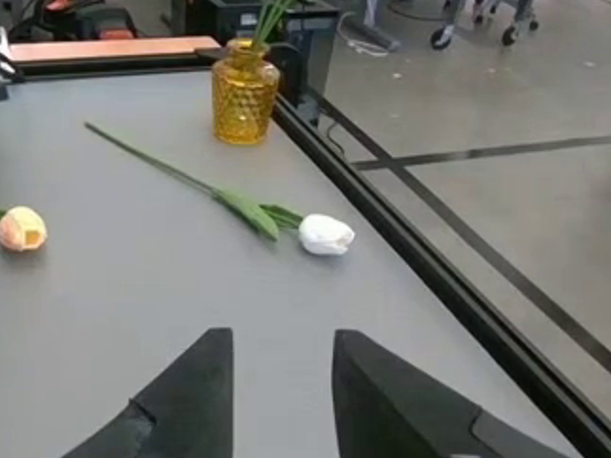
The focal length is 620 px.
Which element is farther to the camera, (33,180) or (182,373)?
(33,180)

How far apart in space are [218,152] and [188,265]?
191 mm

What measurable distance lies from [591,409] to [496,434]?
1.237ft

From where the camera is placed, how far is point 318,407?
1.264 ft

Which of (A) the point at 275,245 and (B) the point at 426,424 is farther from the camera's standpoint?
(A) the point at 275,245

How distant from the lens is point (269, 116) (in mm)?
667

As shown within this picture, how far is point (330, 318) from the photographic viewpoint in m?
0.454

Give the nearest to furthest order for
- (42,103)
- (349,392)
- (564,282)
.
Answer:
(349,392)
(42,103)
(564,282)

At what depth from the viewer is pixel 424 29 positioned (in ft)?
13.353

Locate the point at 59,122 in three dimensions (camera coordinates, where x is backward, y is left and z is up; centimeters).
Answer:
(-63.5, 26.8, 11.6)

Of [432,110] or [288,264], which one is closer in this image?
[288,264]

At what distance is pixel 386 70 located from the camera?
3.380 m

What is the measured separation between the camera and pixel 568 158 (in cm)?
281.8

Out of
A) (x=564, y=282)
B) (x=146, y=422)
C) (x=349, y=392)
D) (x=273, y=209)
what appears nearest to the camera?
(x=146, y=422)

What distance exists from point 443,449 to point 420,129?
2.849m

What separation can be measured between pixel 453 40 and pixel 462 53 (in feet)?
0.730

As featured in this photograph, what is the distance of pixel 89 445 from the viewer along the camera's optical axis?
0.061 meters

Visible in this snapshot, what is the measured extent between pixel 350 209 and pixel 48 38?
1.514m

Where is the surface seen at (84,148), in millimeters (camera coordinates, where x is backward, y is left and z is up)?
(-599, 226, 82)

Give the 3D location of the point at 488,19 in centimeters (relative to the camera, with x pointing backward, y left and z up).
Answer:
(-443.4, -125.3, 145.1)

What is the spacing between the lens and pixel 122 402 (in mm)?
360

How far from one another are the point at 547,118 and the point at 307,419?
3.079m

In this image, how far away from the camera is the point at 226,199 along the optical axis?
54.6cm
